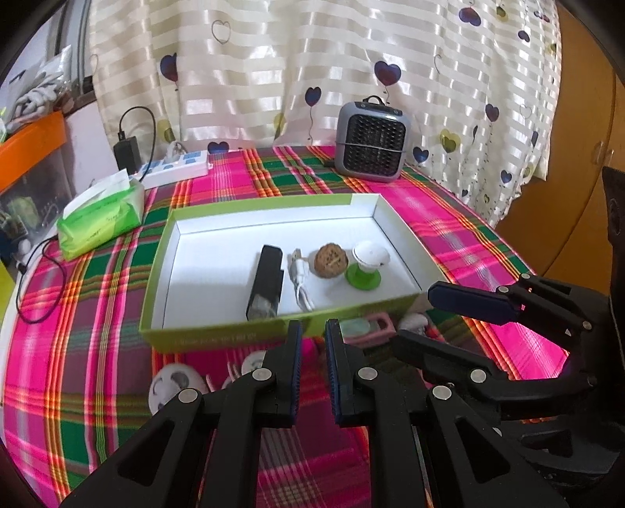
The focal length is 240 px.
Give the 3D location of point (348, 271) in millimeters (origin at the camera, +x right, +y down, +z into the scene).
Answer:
(33, 6, 221)

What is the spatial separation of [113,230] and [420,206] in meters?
0.434

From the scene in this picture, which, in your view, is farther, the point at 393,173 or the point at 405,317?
the point at 393,173

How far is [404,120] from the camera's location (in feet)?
1.009

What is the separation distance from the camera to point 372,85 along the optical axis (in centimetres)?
42.6

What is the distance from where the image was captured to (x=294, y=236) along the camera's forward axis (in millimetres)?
257

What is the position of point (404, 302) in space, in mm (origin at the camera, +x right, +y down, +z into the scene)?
(70, 29, 173)

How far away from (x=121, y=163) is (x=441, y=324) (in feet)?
1.689

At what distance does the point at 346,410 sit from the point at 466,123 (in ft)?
2.516

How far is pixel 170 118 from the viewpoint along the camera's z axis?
34.5 centimetres

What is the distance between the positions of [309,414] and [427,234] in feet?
0.841

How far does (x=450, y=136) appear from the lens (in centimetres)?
54.4

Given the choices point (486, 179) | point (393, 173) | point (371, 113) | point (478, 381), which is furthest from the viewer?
point (486, 179)

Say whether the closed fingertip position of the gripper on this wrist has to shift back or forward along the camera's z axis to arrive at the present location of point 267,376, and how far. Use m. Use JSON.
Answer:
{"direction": "back", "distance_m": 0.054}

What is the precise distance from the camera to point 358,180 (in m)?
0.378

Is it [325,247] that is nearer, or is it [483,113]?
[325,247]

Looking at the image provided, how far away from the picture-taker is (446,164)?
0.609 metres

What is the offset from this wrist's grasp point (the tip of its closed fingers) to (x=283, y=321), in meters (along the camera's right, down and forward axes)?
(-0.019, 0.001, 0.018)

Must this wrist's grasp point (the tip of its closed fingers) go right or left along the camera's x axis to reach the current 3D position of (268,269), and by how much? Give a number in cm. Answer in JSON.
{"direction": "left", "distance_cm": 3.4}

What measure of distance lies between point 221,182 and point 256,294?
0.258 metres

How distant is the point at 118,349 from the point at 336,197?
26.8cm

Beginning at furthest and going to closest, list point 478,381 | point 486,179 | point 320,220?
point 486,179 > point 320,220 > point 478,381

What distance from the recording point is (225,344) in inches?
6.07

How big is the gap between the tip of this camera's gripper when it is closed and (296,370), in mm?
47

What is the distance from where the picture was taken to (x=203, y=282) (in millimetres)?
201

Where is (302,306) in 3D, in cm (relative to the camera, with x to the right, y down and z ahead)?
(-0.9, 3.4, 19.4)

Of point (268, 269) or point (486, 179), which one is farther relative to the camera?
point (486, 179)
